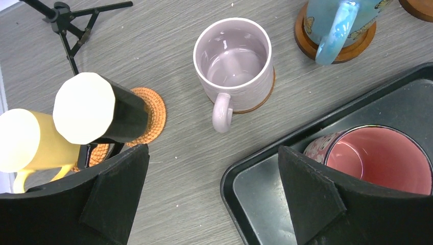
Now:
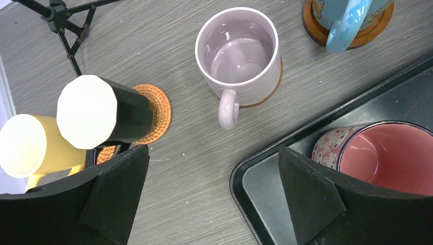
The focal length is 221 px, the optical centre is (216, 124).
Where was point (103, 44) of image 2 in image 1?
[103, 47]
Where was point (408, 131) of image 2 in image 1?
[387, 134]
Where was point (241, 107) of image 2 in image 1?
[234, 113]
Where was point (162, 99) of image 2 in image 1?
[157, 103]
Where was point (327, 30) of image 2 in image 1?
[316, 45]
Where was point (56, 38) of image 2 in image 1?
[57, 40]
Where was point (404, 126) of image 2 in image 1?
[383, 130]
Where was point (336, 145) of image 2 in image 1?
[323, 147]
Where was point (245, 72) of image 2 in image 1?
[240, 80]
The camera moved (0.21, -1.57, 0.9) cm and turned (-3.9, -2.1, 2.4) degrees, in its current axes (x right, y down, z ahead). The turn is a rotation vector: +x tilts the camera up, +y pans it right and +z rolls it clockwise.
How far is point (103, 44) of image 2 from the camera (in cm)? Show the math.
Same point in image 1: (103, 47)
Lens distortion: small
Without the rotation = (103, 47) rotated by (3.9, 2.1, -2.4) degrees = (107, 36)
Shift in y = 36 - 44 = -8 px, too small to triangulate
Estimated depth ≈ 38.9 cm
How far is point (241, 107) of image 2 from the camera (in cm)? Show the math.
Same point in image 1: (234, 113)
Lens distortion: small
Without the rotation = (234, 113) rotated by (3.9, 2.1, -2.4) degrees = (242, 97)
Shift in y = 97 - 107 = -10 px
Pixels from centre = 97 - 124 = -27 px
Depth = (focal length * move down - pixels from centre * move ahead) / shift = (221 * (-1.57) - (-27) * 0.9) / (-10) = (-346.97 - (-24.3)) / (-10) = -322.67 / (-10) = 32.3 cm
